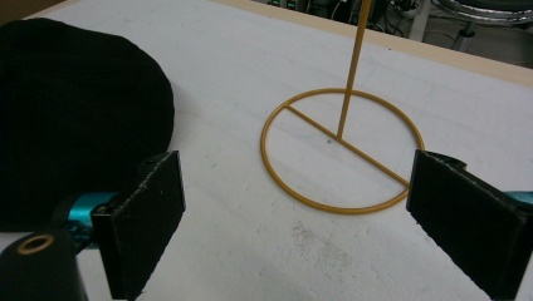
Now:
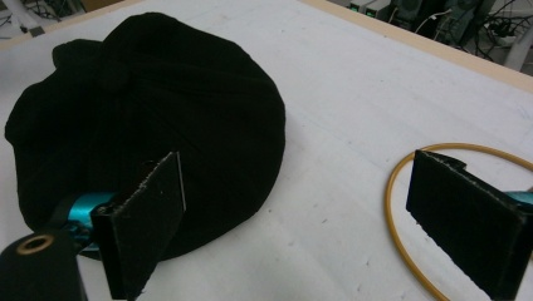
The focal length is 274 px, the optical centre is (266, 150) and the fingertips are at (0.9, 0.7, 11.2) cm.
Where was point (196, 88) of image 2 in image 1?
[76, 72]
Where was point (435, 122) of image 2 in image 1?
[305, 77]
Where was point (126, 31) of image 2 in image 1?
[3, 33]
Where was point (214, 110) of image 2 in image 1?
[96, 88]
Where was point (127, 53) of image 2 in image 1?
[4, 50]
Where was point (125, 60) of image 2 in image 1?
[1, 55]
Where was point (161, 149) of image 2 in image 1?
[50, 125]
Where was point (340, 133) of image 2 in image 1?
[228, 99]
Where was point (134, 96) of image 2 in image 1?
[15, 83]
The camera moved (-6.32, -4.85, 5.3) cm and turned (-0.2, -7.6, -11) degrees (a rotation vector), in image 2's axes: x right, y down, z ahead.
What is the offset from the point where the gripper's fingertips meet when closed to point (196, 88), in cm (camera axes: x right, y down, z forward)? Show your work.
In image 1: (76, 72)
Lens distortion: small
Without the rotation = (76, 72) rotated by (0.2, 7.6, 11) degrees = (142, 48)
Parallax in x = 142 - 196 = -54 px
Pixels from centre = 142 - 266 = -124 px
Depth = (focal length × move right - pixels from centre × move ahead) / parallax = (274 × (-6.32) - (-124) × 5.3) / (-54) = (-1731.68 - (-657.2)) / (-54) = -1074.48 / (-54) = 19.9 cm
Right of the camera = (x - centre x) × depth / focal length = (196 - 266) × 19.9 / 274 = -5.1 cm
Down from the camera = (y - centre y) × depth / focal length = (88 - 150) × 19.9 / 274 = -4.5 cm
From the fingertips = (right, down, depth) - fingertips = (-5.1, -4.5, 19.9) - (0.9, 0.7, 11.2) = (-6.0, -5.2, 8.7) cm
Is that point where the fingertips would close? no
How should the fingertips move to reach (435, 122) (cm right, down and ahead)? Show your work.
In image 1: (305, 77)
Lens distortion: small
Without the rotation = (305, 77) rotated by (0.2, 7.6, 11) degrees = (357, 86)
Parallax in x = 357 - 435 = -78 px
Pixels from centre = 357 - 266 = 91 px
Depth = (focal length × move right - pixels from centre × move ahead) / parallax = (274 × (-6.32) - 91 × 5.3) / (-78) = (-1731.68 - 482.3) / (-78) = -2213.98 / (-78) = 28.4 cm
Right of the camera = (x - centre x) × depth / focal length = (435 - 266) × 28.4 / 274 = 17.5 cm
Down from the camera = (y - centre y) × depth / focal length = (122 - 150) × 28.4 / 274 = -2.9 cm
From the fingertips = (right, down, depth) - fingertips = (17.5, -2.9, 28.4) - (0.9, 0.7, 11.2) = (16.6, -3.6, 17.2) cm
Is that point where the fingertips would close? no
